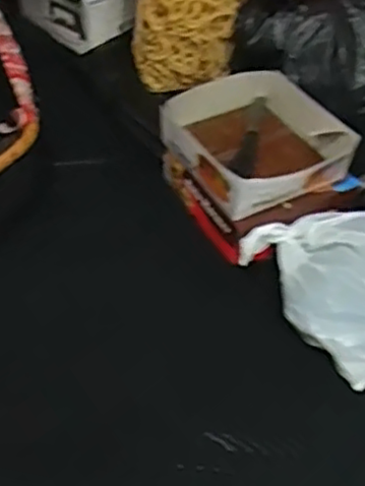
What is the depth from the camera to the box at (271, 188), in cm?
97.4
